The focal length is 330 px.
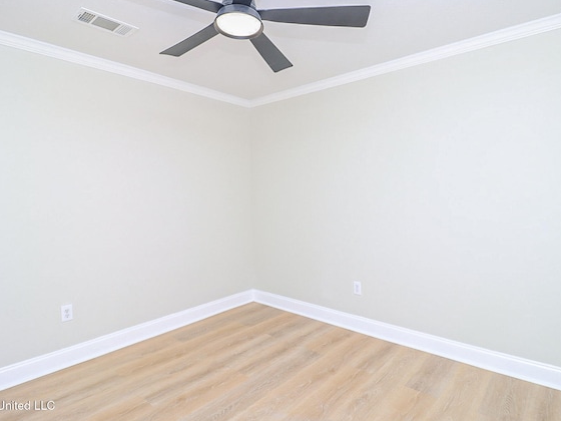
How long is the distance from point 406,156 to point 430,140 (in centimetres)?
23

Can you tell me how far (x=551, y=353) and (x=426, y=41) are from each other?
239cm

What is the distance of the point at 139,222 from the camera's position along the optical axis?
3.05m

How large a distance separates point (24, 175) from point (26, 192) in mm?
124

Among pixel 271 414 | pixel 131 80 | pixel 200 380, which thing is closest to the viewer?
pixel 271 414

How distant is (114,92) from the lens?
9.46 ft

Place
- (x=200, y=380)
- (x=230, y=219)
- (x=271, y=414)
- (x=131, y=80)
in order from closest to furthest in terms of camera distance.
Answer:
(x=271, y=414) < (x=200, y=380) < (x=131, y=80) < (x=230, y=219)

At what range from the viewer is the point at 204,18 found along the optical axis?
6.97 feet

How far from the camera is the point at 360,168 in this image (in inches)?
123

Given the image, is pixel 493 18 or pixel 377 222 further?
pixel 377 222

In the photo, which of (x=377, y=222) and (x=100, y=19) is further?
(x=377, y=222)

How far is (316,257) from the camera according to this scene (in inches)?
138

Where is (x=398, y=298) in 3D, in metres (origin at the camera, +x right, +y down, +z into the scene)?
(1.06, 0.78, 2.91)

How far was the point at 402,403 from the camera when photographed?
2091mm

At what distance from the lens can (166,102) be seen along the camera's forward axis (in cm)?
325

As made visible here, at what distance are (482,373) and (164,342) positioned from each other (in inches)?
103

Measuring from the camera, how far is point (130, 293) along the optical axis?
3.00 m

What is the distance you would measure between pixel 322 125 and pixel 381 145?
27.6 inches

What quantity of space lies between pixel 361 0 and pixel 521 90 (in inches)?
52.4

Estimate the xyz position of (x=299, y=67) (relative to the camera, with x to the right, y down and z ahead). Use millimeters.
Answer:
(169, -1282, 2940)

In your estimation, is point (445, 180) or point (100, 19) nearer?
point (100, 19)

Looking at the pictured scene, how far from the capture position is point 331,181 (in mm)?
3335

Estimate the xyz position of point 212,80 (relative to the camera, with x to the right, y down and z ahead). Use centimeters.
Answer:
(-67, -129, 327)
